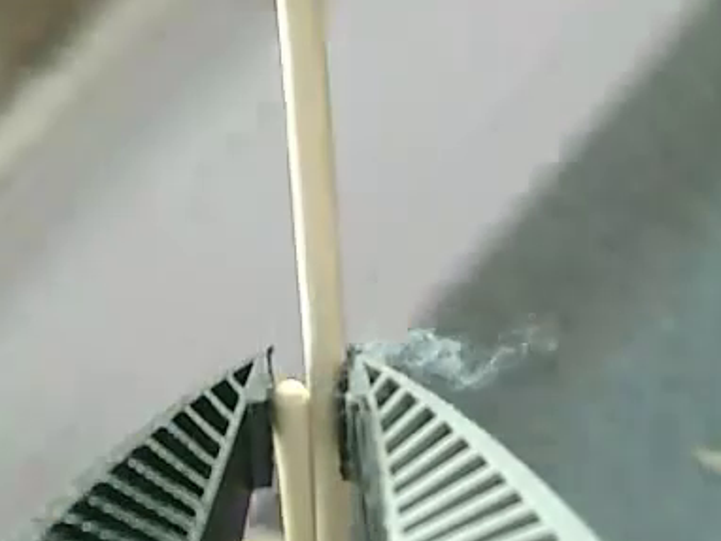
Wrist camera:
which farther pixel (x=465, y=87) or pixel (x=687, y=398): pixel (x=465, y=87)
nearer the camera, pixel (x=497, y=274) or pixel (x=172, y=364): pixel (x=172, y=364)
pixel (x=234, y=219) → pixel (x=465, y=87) length: 15.6 cm
pixel (x=214, y=349) z-depth: 46.9 cm
line length pixel (x=687, y=398) to pixel (x=452, y=106): 20.1 cm
pixel (x=452, y=106) depth (from camera): 49.3 cm
